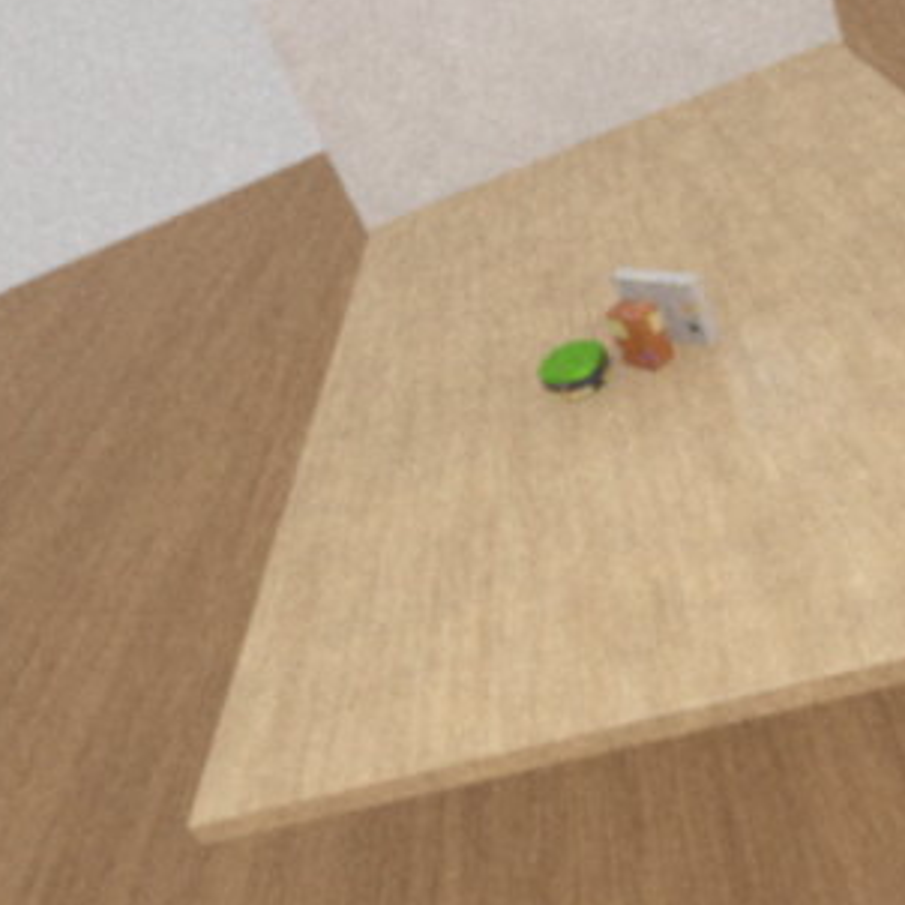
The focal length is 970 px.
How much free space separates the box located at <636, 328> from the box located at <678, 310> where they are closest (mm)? 23 mm
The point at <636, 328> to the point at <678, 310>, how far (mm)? 62 mm
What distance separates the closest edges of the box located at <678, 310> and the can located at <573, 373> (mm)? 56 mm
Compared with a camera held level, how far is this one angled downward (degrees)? 31°
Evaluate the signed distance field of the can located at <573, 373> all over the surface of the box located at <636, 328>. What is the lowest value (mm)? 13 mm
